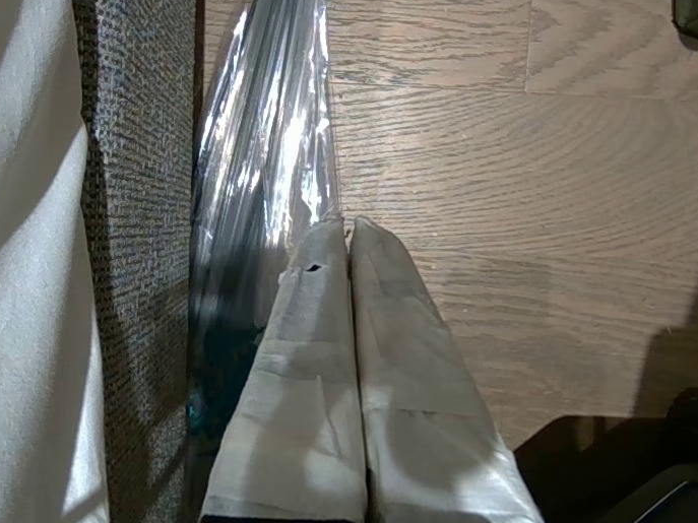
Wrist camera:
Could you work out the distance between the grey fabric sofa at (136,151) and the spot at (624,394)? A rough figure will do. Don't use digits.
forty-eight centimetres
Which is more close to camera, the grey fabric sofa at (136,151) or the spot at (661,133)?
the grey fabric sofa at (136,151)
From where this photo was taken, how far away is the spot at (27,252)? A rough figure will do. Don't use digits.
seventeen centimetres
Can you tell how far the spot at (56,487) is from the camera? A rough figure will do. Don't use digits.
eighteen centimetres
